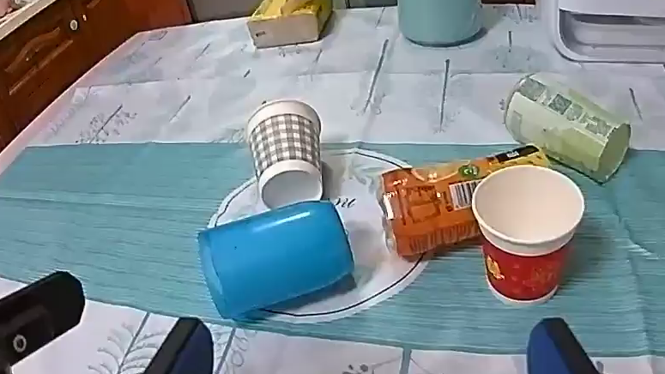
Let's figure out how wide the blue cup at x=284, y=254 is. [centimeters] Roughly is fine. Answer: 6 cm
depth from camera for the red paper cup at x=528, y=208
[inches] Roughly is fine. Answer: 13 in
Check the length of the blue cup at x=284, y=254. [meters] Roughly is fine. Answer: 0.10 m
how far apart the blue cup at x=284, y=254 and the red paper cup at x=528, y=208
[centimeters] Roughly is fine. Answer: 16 cm
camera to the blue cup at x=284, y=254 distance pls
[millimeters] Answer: 350 mm
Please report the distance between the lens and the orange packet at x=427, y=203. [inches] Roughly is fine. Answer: 14 in
